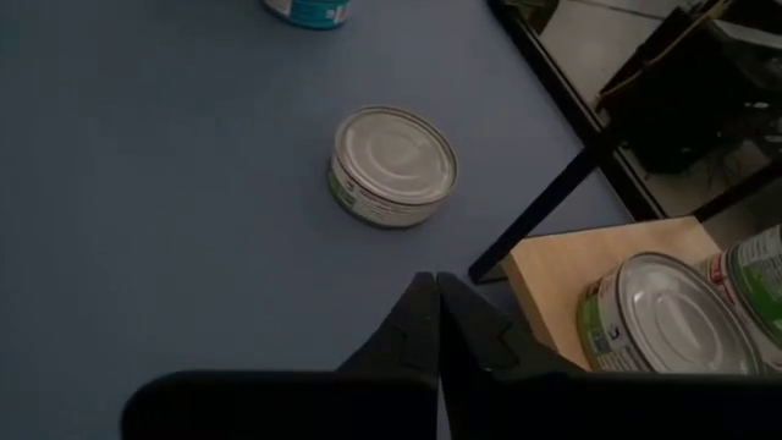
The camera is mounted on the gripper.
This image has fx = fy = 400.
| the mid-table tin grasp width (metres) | 0.08 |
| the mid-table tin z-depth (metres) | 0.26 |
